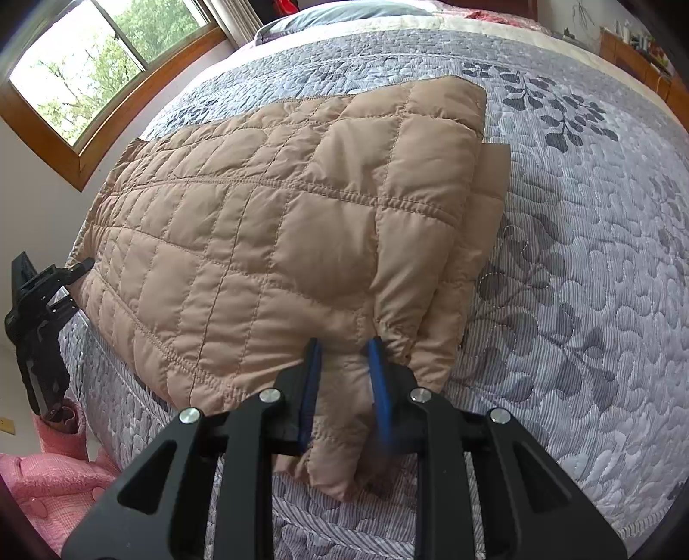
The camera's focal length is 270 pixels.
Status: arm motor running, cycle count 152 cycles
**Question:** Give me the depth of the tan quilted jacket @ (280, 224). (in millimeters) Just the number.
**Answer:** 128

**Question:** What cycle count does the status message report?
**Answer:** The status message reports a count of 152 cycles.

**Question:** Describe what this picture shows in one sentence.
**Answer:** A gripper reaches toward a tan quilted item lying on a grey bedspread with a leafy pattern, while another black gripper holds the item's far left edge near a window.

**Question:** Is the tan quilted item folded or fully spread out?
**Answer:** The tan quilted item is folded.

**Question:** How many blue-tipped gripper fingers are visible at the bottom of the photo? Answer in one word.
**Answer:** Two

